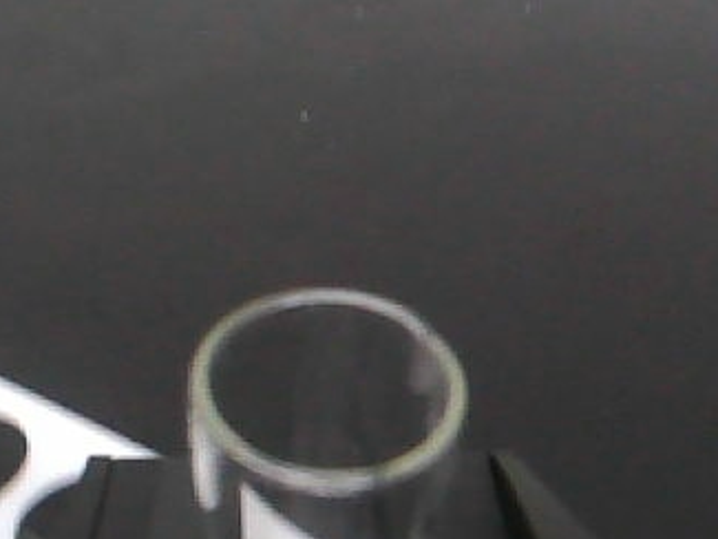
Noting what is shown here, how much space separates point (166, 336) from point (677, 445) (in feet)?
0.54

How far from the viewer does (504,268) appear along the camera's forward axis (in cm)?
40.2

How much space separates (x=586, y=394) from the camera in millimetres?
352

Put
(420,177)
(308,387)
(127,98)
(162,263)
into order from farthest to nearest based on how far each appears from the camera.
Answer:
1. (127,98)
2. (420,177)
3. (162,263)
4. (308,387)

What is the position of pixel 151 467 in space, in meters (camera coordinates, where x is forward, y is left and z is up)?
(0.112, 0.021, -0.020)

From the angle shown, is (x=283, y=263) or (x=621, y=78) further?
(x=621, y=78)

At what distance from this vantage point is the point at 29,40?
52.9 cm

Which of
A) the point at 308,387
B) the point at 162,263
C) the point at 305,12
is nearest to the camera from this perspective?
the point at 308,387

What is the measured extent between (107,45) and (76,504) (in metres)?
0.45

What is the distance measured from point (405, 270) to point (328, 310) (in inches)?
11.82

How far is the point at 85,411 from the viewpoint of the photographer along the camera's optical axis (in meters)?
0.33

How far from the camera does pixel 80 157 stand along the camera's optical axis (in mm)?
447

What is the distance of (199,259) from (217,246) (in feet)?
0.04

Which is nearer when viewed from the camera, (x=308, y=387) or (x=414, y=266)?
(x=308, y=387)

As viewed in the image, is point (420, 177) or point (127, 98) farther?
point (127, 98)

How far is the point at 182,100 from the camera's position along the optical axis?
488 mm

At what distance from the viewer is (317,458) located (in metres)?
0.11

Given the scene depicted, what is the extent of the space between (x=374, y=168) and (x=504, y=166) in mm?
54

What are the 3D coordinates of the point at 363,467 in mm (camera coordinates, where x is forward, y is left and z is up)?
(104, 0, -19)

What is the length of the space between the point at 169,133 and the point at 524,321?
181 mm

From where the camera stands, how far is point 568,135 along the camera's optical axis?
47.8 centimetres

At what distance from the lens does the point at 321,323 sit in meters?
0.10

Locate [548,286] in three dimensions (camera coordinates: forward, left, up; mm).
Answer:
(395, -68, -6)
